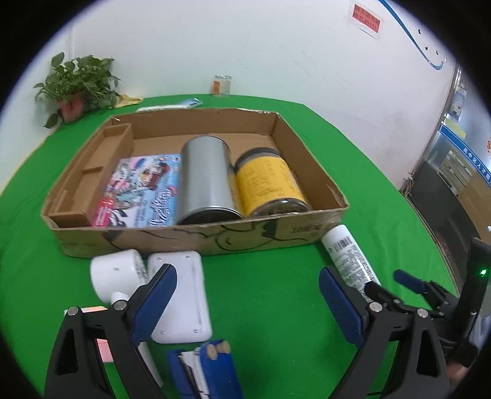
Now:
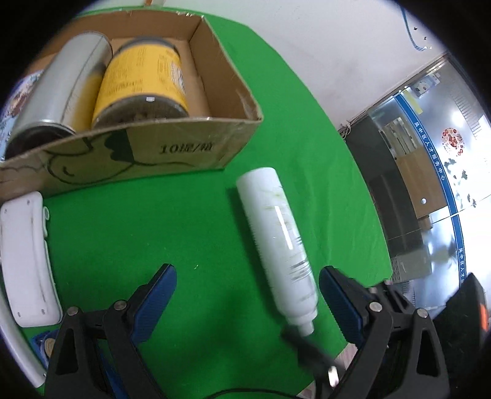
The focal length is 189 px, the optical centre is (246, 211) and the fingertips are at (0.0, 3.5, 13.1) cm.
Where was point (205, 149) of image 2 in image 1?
[316, 229]
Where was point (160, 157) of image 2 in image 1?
[290, 235]
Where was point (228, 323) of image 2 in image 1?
[332, 344]
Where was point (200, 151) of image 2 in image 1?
[313, 230]
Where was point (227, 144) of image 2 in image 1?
[329, 225]
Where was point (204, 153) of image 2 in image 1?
[315, 232]
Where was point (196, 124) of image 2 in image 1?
[315, 214]
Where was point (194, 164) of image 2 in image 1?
[307, 239]
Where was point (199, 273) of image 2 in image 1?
[314, 310]
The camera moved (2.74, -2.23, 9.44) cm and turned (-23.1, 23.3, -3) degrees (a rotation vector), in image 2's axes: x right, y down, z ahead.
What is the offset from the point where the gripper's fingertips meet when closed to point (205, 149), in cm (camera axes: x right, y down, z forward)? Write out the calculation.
In image 1: (316, 229)
Lens distortion: too large to triangulate
Estimated depth: about 14.6 cm
Right of the camera: about -3.4 cm
Down from the camera: about -5.0 cm
Offset = (right, down, depth) - fingertips = (-3.4, -5.0, 14.6) - (0.0, 3.5, 13.1) = (-3.4, -8.5, 1.5) cm
Is that point where the fingertips would close? no
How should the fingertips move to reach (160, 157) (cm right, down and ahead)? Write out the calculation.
In image 1: (290, 235)
Lens distortion: too large to triangulate
Estimated depth: about 13.2 cm
Right of the camera: about -6.7 cm
Down from the camera: about -4.2 cm
Offset = (right, down, depth) - fingertips = (-6.7, -4.2, 13.2) - (0.0, 3.5, 13.1) = (-6.7, -7.7, 0.1) cm
Is that point where the fingertips would close? no
